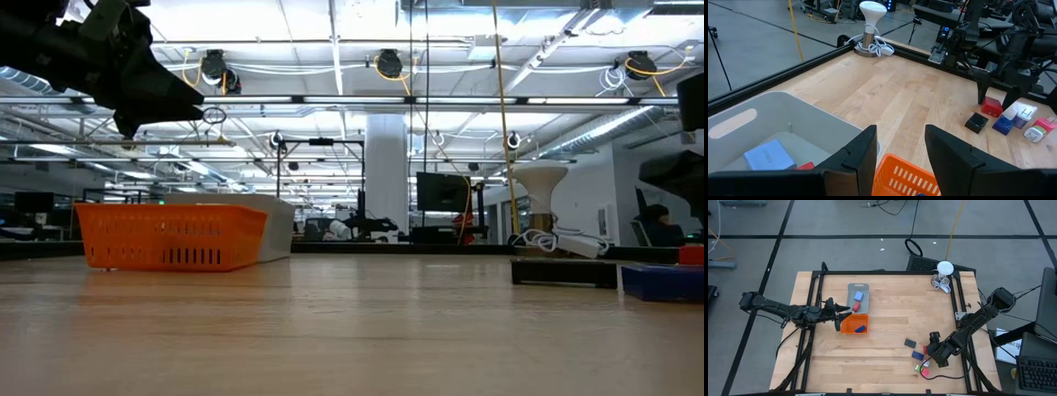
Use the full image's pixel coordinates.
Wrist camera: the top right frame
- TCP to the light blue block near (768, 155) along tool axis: 10.0 cm
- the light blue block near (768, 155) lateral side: left
